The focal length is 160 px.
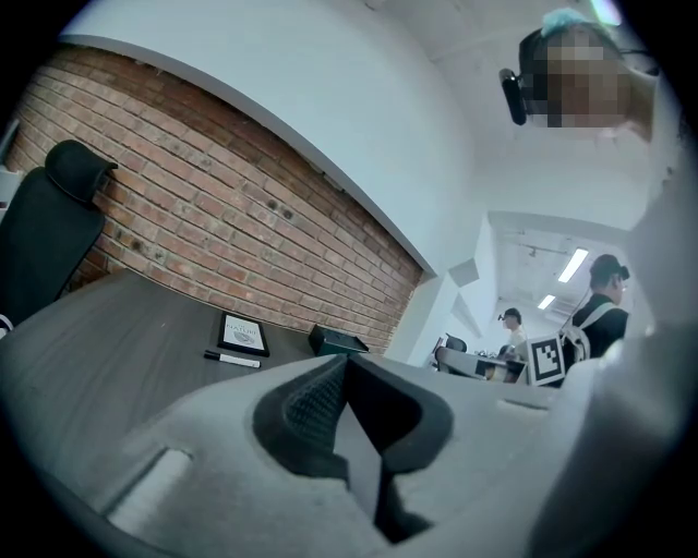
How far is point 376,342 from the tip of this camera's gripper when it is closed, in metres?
1.118

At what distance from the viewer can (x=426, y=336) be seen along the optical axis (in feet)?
3.776

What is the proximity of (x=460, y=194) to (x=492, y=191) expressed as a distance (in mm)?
342

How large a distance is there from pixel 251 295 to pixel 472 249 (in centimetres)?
138.1

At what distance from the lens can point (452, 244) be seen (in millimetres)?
1136

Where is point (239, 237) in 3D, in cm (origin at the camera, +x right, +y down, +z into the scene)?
(-39.3, -14.3, 52.8)

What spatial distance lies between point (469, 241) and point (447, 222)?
0.707ft

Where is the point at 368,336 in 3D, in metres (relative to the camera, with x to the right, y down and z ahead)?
(0.135, 0.400, 1.052)

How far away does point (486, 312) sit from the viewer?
3.075 m

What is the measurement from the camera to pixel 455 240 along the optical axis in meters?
1.127

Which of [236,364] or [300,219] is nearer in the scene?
[236,364]

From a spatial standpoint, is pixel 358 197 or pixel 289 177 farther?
pixel 358 197

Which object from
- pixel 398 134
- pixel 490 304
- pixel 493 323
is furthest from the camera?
pixel 493 323

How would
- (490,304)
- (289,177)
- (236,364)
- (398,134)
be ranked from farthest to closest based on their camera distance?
(490,304) → (398,134) → (289,177) → (236,364)

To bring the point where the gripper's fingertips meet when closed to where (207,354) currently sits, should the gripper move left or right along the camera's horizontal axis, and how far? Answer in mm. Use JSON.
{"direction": "left", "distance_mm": 329}

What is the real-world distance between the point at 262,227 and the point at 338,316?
1.879ft

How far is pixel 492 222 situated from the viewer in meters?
1.190

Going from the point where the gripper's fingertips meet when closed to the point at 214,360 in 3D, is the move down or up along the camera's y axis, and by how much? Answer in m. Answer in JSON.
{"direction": "down", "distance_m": 0.143}

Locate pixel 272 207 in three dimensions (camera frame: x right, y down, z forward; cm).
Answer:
(-28.8, -26.2, 57.0)

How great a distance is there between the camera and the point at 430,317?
1.115 m

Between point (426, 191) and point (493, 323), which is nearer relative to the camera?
point (426, 191)

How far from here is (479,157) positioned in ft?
4.219

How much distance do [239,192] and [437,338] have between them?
5.464ft

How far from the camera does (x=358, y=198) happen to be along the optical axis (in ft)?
2.274

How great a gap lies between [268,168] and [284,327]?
66.3cm

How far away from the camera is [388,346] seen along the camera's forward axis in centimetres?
121.4

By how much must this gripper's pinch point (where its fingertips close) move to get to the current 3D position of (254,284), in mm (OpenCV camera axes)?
(-373, -19, 486)
